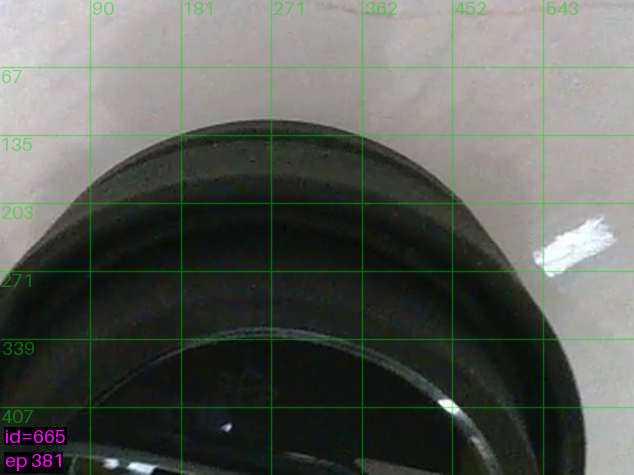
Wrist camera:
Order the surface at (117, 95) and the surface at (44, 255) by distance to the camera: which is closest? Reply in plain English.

The surface at (44, 255) is closer.

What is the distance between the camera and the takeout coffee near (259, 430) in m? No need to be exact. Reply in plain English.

Close to 0.08 m.

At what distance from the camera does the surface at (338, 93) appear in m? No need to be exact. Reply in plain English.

It's 0.12 m away.

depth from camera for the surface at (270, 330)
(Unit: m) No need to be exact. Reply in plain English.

It's about 0.08 m away.

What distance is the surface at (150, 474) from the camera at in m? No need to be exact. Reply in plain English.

0.08 m, roughly.

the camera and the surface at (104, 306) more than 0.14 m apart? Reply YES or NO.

NO

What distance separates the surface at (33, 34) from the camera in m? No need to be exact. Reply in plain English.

Approximately 0.11 m.

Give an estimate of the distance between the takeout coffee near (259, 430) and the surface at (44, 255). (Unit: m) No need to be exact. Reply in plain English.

Approximately 0.04 m.

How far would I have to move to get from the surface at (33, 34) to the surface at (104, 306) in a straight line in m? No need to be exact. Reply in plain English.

Close to 0.05 m.

